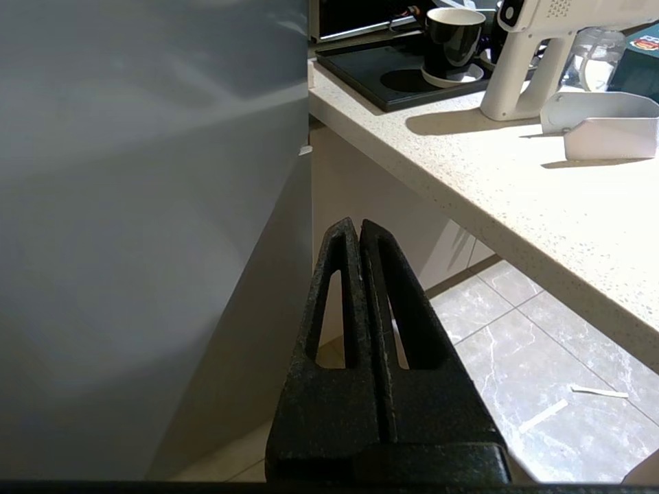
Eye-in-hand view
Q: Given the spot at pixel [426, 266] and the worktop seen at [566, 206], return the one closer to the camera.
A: the worktop seen at [566, 206]
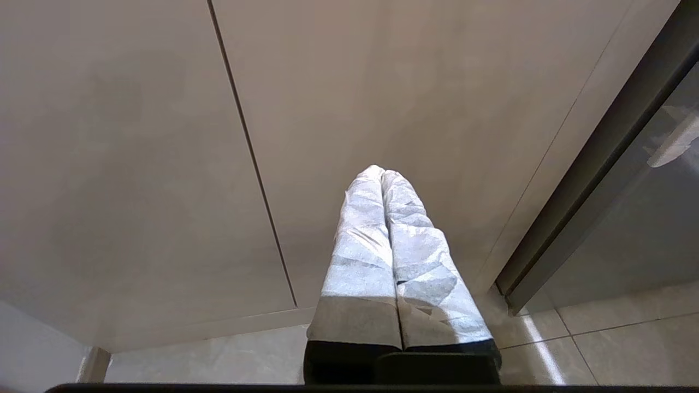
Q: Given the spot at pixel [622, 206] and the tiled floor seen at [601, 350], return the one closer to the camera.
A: the spot at pixel [622, 206]
